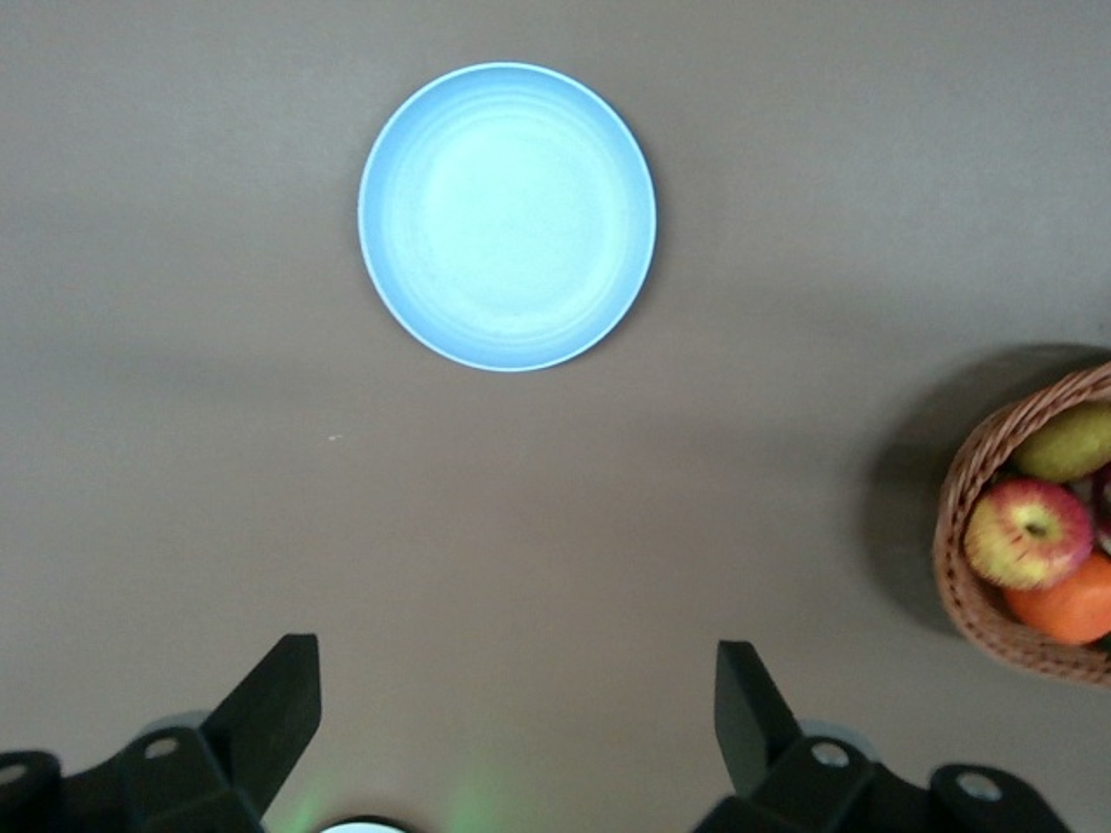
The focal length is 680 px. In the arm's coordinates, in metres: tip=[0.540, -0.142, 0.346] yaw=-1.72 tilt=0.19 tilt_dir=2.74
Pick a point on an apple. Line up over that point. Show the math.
Apple: pixel (1028, 533)
Spot straight below the gripper: (568, 380)
Offset right in the image ≈ 0.301 m
Offset up in the image ≈ -0.088 m
Image right, in the arm's axes = (cos(yaw), sin(yaw)) = (cos(-1.72), sin(-1.72)) = (-0.149, -0.989)
Image up, in the arm's axes = (-sin(yaw), cos(yaw)) = (0.989, -0.149)
Move = offset right × image right + offset up × image up = 0.301 × (-0.149, -0.989) + (-0.088) × (0.989, -0.149) = (-0.132, -0.285) m
Target = tip + move = (0.540, -0.142) + (-0.132, -0.285) = (0.408, -0.427) m
Length of the move = √((-0.132)² + (-0.285)²) = 0.314 m
Lined up to begin with (within 0.02 m)? 0.314 ≥ 0.02, so no
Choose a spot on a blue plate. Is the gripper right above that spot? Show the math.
Blue plate: pixel (507, 200)
Spot straight below the gripper: (568, 380)
Offset right in the image ≈ -0.039 m
Offset up in the image ≈ 0.130 m
Image right, in the arm's axes = (cos(yaw), sin(yaw)) = (cos(-1.72), sin(-1.72)) = (-0.149, -0.989)
Image up, in the arm's axes = (-sin(yaw), cos(yaw)) = (0.989, -0.149)
Move = offset right × image right + offset up × image up = -0.039 × (-0.149, -0.989) + 0.130 × (0.989, -0.149) = (0.134, 0.019) m
Target = tip + move = (0.540, -0.142) + (0.134, 0.019) = (0.674, -0.123) m
Length of the move = √(0.134² + 0.019²) = 0.135 m
Lined up (within 0.02 m)? 0.135 ≥ 0.02, so no
